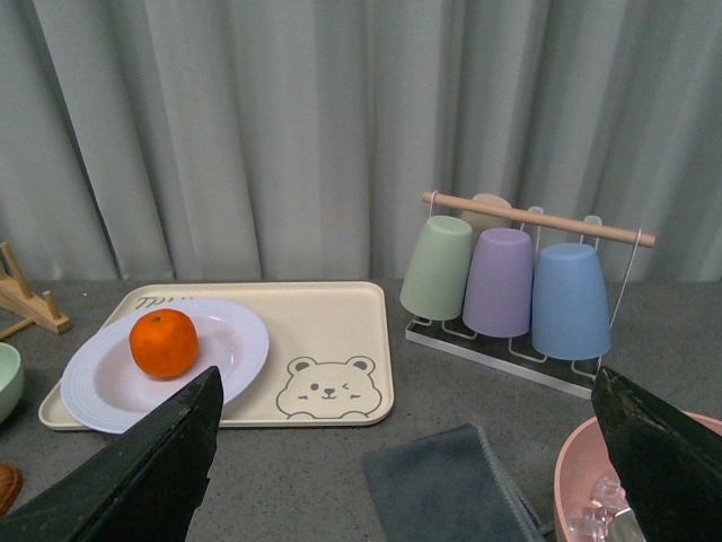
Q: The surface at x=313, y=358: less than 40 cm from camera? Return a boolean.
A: False
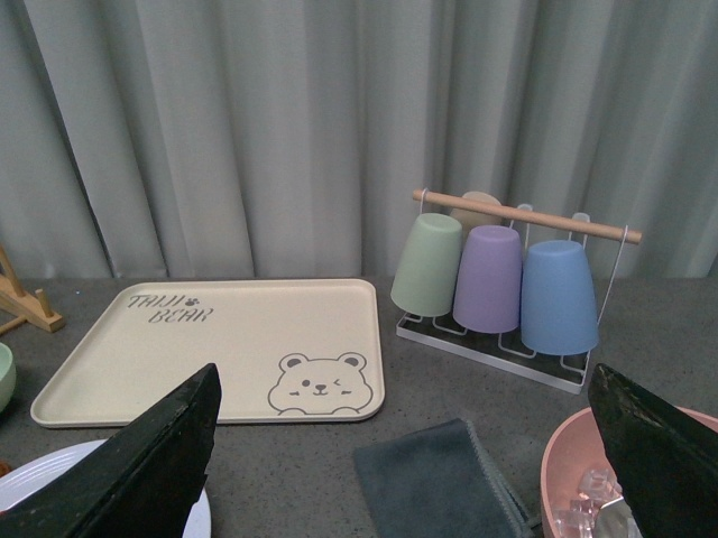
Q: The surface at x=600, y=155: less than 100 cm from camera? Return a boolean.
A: True
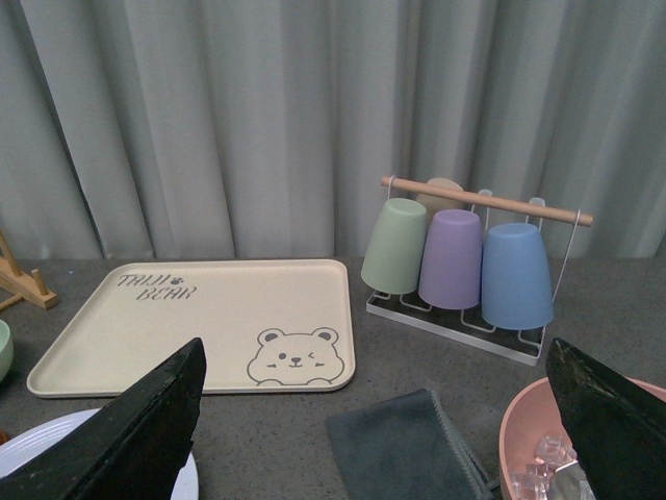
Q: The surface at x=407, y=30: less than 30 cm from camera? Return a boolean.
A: False
